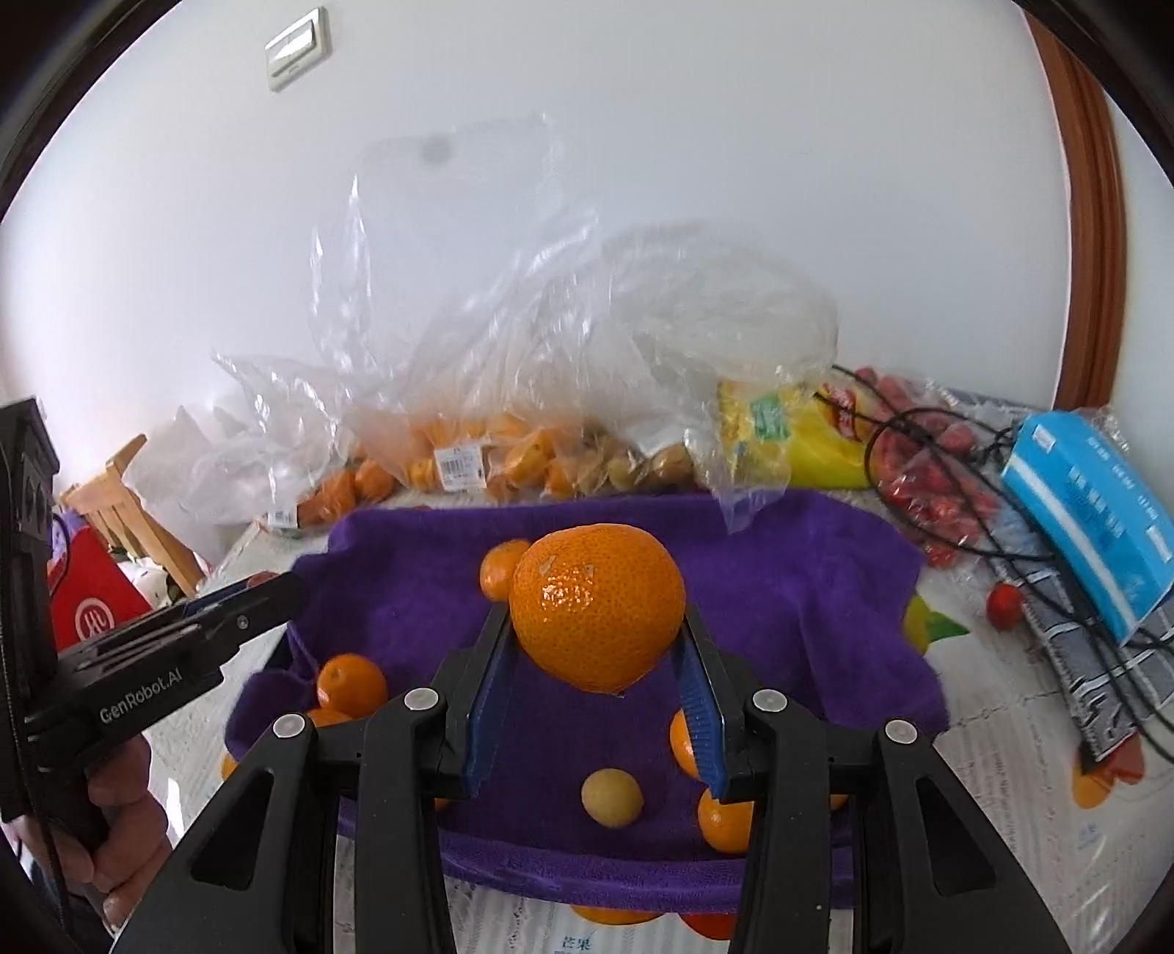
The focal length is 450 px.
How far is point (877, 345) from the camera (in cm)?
34.8
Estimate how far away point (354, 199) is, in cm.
19.3
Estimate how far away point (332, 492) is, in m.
0.366
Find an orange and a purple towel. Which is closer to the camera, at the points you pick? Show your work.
Orange: pixel (596, 597), depth ≈ 9.3 cm
Purple towel: pixel (808, 591), depth ≈ 21.6 cm
Depths: 9.3 < 21.6
Closer to the camera: orange
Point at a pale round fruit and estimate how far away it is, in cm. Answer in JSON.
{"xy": [613, 800], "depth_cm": 14.6}
